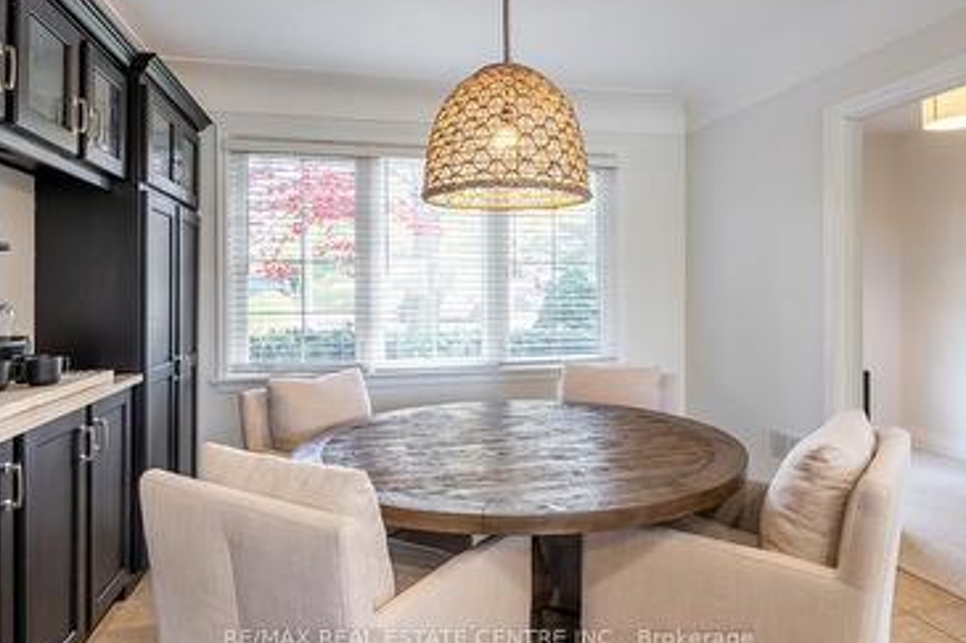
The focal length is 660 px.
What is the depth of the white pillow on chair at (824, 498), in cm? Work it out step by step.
Endpoints: (848, 410), (796, 558)
Physical size ≈ 37.4 cm
Size in the image = √((848 − 796)² + (558 − 410)²) = 157 px
Distance from the camera = focal length × physical size ÷ size in the image = 660 × 37.4 ÷ 157 = 157.2 cm
